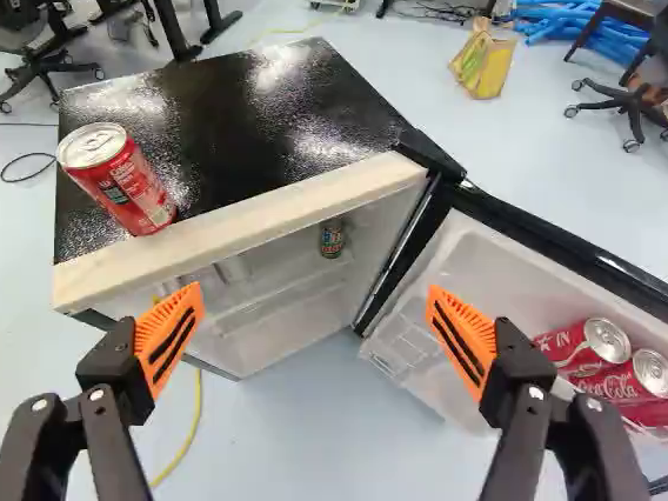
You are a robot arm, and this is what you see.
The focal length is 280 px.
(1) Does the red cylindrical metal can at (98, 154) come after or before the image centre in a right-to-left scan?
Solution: After.
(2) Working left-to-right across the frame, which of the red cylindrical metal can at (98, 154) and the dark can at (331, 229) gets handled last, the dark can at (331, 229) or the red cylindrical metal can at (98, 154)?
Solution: The dark can.
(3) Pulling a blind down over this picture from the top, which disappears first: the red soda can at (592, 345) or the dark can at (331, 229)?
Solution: The dark can.
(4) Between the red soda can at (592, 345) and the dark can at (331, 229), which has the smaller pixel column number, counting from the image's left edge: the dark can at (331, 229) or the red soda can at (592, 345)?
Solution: The dark can.
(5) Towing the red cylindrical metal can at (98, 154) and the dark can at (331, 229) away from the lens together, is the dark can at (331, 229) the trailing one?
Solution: No.
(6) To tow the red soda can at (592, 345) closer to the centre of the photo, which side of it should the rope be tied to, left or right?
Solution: Left.
